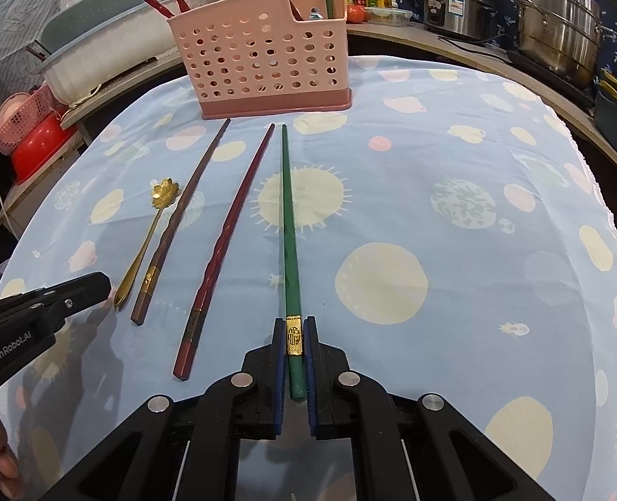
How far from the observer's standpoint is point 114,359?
127 mm

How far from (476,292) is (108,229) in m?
0.286

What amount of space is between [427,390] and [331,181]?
0.150 meters

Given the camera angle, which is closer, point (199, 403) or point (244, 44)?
point (199, 403)

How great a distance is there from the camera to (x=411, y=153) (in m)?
0.205

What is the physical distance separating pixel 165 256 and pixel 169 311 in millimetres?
45

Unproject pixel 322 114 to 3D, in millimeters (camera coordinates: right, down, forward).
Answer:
(16, -140, 256)

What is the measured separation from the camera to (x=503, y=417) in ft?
0.283

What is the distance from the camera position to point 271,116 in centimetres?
26.8

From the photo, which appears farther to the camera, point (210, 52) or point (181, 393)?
point (210, 52)

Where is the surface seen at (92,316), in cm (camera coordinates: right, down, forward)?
(-15.5, 4.6, 14.5)

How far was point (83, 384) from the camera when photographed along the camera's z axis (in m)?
0.114

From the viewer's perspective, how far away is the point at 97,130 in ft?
1.507

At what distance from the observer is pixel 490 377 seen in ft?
0.330

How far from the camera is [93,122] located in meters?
0.438

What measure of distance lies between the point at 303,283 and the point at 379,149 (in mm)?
136

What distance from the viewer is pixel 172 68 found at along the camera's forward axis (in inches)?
18.25

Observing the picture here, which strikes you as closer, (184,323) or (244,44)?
(184,323)

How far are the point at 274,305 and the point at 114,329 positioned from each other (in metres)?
0.111

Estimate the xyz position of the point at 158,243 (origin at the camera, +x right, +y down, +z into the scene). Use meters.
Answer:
(-0.110, -0.006, 0.178)

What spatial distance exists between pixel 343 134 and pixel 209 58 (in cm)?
17.1

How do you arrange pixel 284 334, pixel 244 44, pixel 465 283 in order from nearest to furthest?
pixel 284 334, pixel 465 283, pixel 244 44

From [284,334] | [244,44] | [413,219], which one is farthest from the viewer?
[244,44]
